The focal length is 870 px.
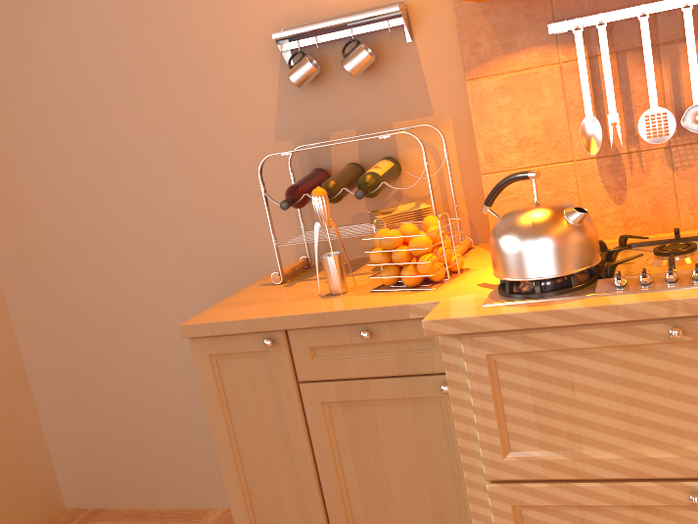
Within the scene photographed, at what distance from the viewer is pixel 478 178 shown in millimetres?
2540

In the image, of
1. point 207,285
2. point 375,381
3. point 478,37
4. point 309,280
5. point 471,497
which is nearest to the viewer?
point 471,497

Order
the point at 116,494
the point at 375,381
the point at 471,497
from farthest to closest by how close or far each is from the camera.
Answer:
the point at 116,494
the point at 375,381
the point at 471,497

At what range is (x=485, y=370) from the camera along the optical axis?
187 cm

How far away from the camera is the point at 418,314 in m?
2.04

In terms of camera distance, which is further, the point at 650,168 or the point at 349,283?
the point at 349,283

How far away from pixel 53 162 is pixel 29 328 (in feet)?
2.20

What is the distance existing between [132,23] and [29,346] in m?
1.31

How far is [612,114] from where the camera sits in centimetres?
217

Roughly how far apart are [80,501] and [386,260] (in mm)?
1963

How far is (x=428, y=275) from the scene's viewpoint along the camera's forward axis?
2.12 meters

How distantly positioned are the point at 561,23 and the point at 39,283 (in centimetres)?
211

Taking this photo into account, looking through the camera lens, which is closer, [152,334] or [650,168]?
[650,168]

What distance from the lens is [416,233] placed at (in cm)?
221

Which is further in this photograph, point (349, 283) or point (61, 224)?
point (61, 224)

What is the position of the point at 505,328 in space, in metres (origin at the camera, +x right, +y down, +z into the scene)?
(0.33, 0.14, 1.81)

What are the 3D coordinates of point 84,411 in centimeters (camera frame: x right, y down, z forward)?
(-101, 57, 334)

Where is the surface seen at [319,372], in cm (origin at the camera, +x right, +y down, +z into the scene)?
(-7, 28, 220)

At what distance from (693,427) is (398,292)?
77 cm

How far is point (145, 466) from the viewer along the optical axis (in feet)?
10.8

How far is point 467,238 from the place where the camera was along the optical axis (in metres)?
2.53

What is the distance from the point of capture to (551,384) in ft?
5.99

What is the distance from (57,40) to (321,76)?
0.97 m
